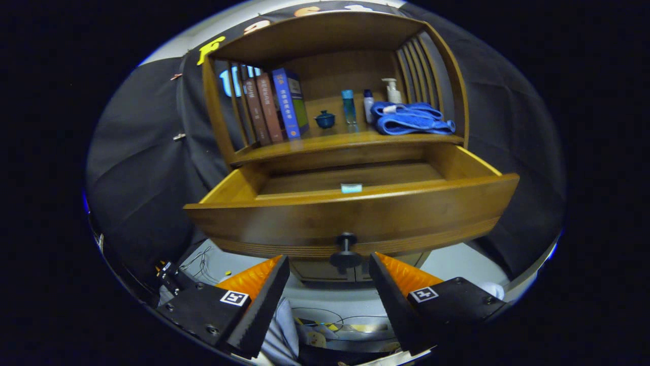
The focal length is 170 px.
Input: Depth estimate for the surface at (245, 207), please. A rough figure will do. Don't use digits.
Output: eighteen centimetres
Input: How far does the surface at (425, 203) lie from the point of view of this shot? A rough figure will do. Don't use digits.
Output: sixteen centimetres
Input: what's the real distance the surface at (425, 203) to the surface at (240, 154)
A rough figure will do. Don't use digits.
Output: forty-two centimetres
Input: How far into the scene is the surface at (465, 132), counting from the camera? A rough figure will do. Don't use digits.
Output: twenty-three centimetres
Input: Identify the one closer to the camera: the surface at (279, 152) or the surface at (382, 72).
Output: the surface at (279, 152)
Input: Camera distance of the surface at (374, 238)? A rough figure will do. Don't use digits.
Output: twenty centimetres
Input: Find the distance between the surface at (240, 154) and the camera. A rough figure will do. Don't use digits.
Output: thirty-eight centimetres
